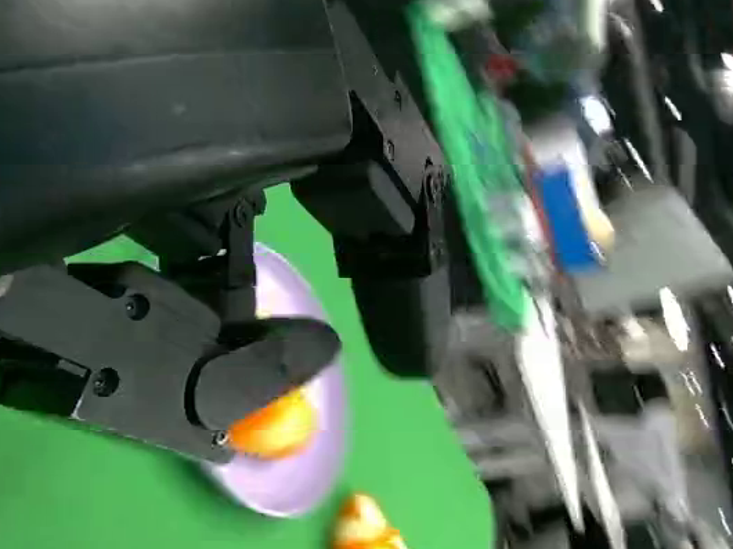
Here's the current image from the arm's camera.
Query: How far off is the surface at [571, 262] from whoever took this picture in millimeters? Digits only.
Result: 1276
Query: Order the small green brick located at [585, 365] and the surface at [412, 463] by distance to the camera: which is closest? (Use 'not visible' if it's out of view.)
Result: not visible
Query: For this image, determine the depth of the plate located at [321, 450]. Give it in millimeters. Digits only. (Use 'not visible' if it's out of view.)
Result: 420
